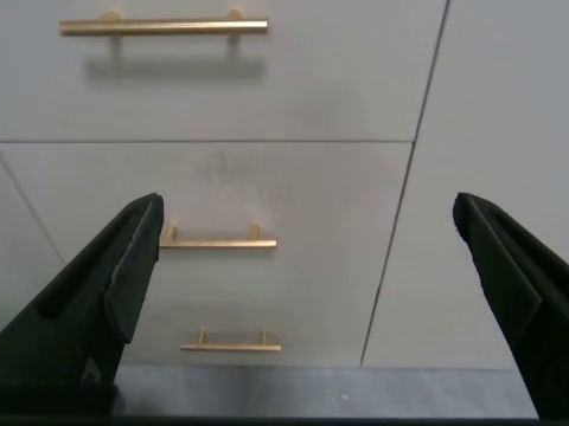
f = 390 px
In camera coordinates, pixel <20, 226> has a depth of 44.1 cm.
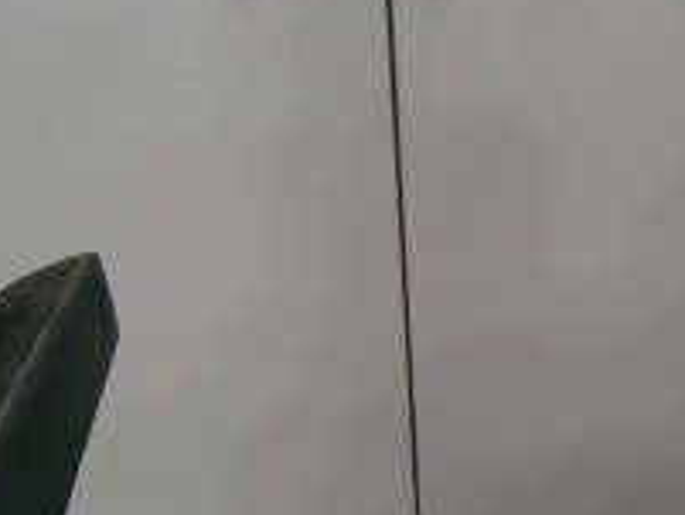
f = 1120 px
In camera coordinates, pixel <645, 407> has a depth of 62.8 cm.
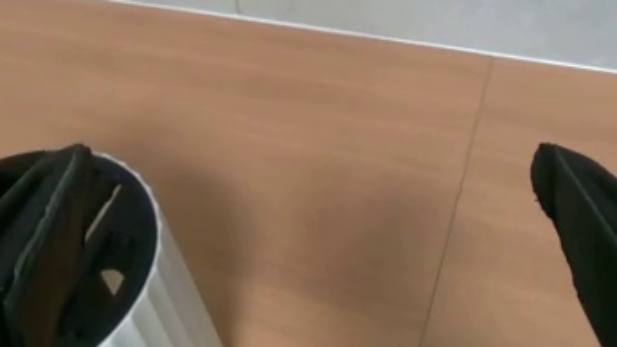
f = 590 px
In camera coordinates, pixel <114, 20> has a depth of 75.7 cm.
